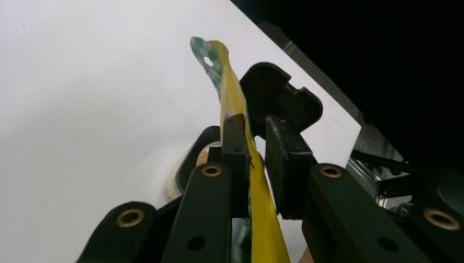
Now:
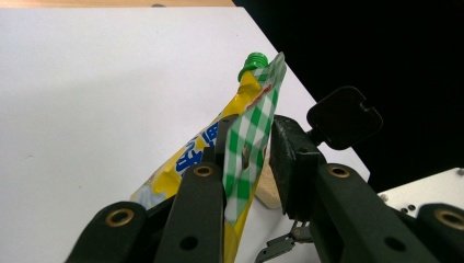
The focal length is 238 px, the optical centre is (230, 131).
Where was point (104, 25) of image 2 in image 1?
out of view
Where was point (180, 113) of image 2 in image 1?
[69, 134]
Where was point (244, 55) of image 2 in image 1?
[170, 17]
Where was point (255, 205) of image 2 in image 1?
hidden
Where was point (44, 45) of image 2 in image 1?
out of view
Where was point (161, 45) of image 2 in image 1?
[32, 43]
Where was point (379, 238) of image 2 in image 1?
on the gripper
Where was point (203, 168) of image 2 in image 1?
on the gripper
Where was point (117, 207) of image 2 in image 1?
on the gripper
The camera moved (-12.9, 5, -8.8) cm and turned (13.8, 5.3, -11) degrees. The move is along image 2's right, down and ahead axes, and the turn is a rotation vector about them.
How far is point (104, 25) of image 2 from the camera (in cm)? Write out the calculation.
Match in image 1: out of view, so can't triangulate
Estimated depth ≈ 31.4 cm
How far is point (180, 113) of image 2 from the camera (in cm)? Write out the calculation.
Match in image 1: (69, 134)
Lens distortion: small
Without the rotation = (69, 134) rotated by (-13.8, -5.3, 11) degrees = (28, 158)
Shift in x = 28 − 180 = -152 px
Pixels from centre = 28 − 230 = -202 px
Depth = (focal length × move right − pixels from centre × move ahead) ÷ shift = (238 × (-12.9) − (-202) × (-8.8)) ÷ (-152) = (-3070.2 − 1777.6) ÷ (-152) = -4847.8 ÷ (-152) = 31.9 cm
